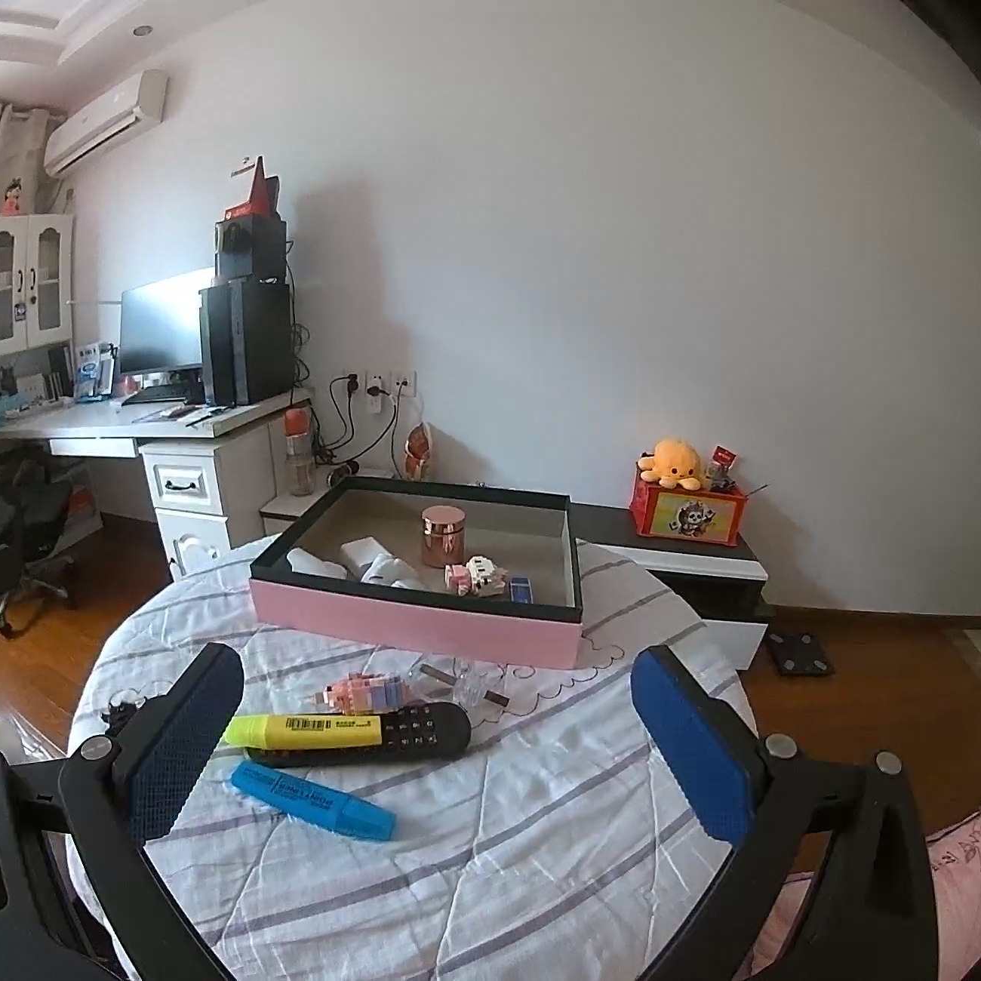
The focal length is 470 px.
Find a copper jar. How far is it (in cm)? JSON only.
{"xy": [443, 536], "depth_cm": 46.7}
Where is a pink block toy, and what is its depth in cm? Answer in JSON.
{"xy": [367, 691], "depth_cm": 28.0}
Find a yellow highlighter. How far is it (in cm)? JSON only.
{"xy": [308, 730], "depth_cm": 25.8}
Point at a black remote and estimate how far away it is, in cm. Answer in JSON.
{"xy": [412, 736], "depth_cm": 27.2}
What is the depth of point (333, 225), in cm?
127.7
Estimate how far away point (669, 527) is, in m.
1.200
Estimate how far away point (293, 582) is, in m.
0.370
